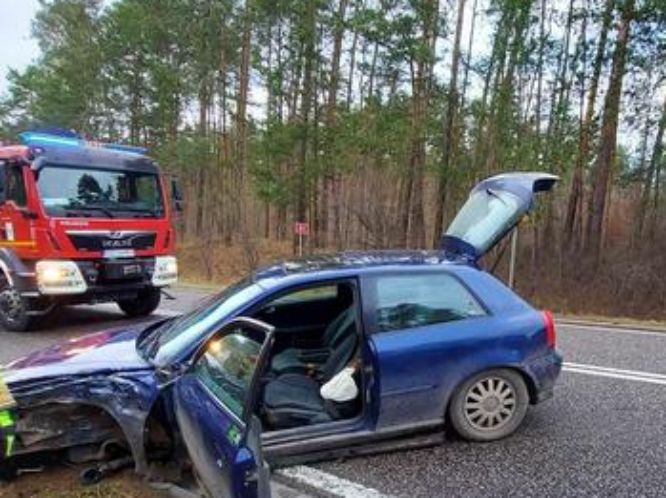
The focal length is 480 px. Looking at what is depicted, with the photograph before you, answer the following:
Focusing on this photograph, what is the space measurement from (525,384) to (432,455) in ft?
2.81

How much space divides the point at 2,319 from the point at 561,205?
13.4m

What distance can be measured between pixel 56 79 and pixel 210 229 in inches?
416

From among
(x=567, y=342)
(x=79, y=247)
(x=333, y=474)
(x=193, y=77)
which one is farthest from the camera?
(x=193, y=77)

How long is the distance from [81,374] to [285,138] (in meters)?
15.1

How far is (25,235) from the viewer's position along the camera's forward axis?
24.4ft

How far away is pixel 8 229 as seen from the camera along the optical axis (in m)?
7.70

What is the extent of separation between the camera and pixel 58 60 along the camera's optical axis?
28916 millimetres

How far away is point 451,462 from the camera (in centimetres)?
305

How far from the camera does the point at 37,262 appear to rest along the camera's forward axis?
23.8 ft

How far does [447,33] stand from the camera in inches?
560

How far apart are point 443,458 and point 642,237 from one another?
1214 centimetres

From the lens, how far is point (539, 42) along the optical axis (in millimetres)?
13391

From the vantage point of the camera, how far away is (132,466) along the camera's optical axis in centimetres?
338

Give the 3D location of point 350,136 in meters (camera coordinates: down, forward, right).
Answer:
(-3.43, 15.86, 0.79)

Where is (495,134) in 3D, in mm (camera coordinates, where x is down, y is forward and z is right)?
(-3258, 13559, 4769)

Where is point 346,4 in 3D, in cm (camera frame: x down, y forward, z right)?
(-795, 1722, 77)

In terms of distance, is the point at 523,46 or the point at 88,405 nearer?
the point at 88,405

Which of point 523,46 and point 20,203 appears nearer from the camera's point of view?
point 20,203

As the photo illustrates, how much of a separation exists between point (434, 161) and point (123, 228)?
9.98 meters

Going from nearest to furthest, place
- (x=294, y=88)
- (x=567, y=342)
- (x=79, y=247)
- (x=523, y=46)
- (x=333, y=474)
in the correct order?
(x=333, y=474) < (x=567, y=342) < (x=79, y=247) < (x=523, y=46) < (x=294, y=88)

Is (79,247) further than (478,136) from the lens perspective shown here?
No

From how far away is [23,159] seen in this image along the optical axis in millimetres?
7526
